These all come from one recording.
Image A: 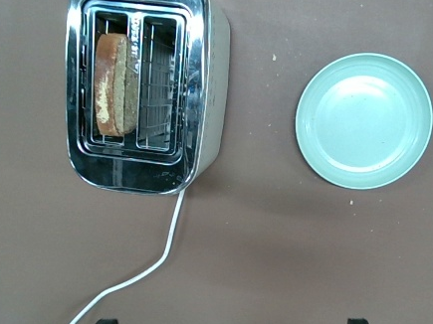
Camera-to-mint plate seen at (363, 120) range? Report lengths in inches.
22.1 inches
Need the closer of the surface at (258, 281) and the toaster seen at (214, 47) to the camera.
the toaster seen at (214, 47)
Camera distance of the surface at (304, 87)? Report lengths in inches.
22.6 inches
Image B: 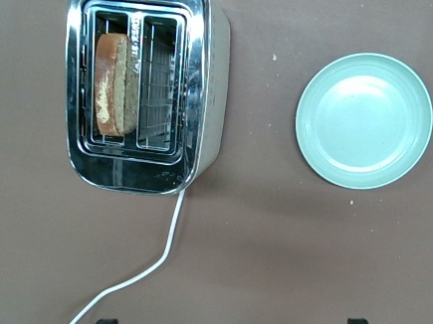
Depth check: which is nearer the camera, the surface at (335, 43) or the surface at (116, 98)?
the surface at (116, 98)
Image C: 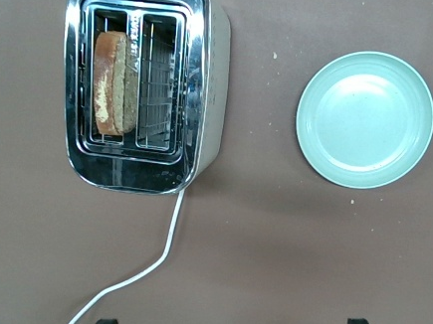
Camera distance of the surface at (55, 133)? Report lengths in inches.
25.5 inches
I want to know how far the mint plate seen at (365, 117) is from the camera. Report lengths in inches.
21.9 inches
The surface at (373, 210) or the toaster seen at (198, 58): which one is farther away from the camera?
the surface at (373, 210)
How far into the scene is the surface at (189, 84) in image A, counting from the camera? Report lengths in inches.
16.5 inches
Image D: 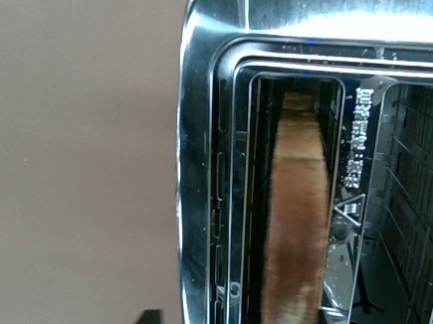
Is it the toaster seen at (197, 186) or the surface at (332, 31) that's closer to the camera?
the surface at (332, 31)
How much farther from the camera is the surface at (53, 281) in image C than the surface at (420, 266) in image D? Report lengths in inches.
20.4 inches
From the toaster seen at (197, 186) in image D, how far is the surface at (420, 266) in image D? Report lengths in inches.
4.6 inches
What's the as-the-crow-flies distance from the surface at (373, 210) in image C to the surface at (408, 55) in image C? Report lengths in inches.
9.4 inches
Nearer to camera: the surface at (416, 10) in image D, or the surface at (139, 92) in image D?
the surface at (416, 10) in image D
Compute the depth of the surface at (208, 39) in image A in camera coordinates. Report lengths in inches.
16.4 inches
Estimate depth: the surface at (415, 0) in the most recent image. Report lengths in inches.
5.1 inches
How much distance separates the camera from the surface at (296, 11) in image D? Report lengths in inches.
5.5 inches
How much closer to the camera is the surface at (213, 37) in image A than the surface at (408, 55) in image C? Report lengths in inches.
3.9 inches
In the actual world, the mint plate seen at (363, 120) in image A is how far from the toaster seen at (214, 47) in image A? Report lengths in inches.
10.1 inches
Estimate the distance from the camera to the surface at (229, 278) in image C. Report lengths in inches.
25.4 inches
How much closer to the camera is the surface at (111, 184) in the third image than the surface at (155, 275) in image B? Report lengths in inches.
8.7 inches
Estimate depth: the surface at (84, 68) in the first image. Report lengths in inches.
17.1 inches
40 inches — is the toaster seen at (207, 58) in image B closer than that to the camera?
yep
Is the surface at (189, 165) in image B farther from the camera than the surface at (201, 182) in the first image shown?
nope
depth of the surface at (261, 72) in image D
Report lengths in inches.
5.9 inches
